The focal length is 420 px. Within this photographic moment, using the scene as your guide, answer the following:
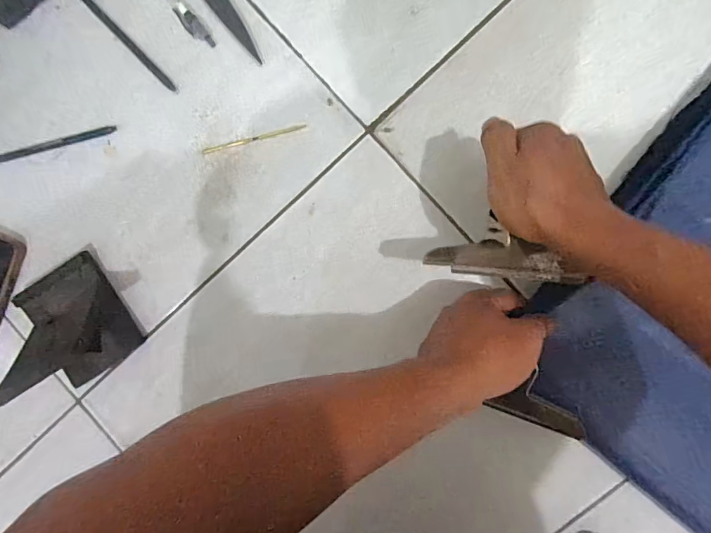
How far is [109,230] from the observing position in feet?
1.34

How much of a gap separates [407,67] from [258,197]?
0.612 ft

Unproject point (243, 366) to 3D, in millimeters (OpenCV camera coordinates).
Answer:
(-106, 94, 390)

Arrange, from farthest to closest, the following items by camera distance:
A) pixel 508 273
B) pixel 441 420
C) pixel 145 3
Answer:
1. pixel 145 3
2. pixel 508 273
3. pixel 441 420

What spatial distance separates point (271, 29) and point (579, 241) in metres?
0.32

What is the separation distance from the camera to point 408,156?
405 mm

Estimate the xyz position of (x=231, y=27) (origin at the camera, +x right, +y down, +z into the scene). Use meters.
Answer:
(-0.117, -0.225, 0.388)

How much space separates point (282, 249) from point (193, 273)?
9.2 centimetres

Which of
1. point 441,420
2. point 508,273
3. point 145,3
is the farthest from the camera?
point 145,3

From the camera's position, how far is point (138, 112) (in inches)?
15.82

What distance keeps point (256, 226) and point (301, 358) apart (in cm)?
13.5

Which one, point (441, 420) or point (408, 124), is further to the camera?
point (408, 124)

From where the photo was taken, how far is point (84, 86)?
0.40 m

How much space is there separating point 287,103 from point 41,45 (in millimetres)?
256

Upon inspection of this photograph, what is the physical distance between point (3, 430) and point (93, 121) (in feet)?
1.09

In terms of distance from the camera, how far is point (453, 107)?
40.8 cm

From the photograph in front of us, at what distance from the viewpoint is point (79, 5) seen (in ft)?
1.28

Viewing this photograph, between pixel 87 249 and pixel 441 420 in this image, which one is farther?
pixel 87 249

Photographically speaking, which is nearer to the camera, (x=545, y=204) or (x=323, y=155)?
(x=545, y=204)

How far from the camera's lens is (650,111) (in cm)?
40.0

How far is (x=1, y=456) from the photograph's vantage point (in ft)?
1.37

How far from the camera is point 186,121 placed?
0.40 metres

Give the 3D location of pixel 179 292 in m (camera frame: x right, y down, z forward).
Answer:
(-0.174, 0.026, 0.405)
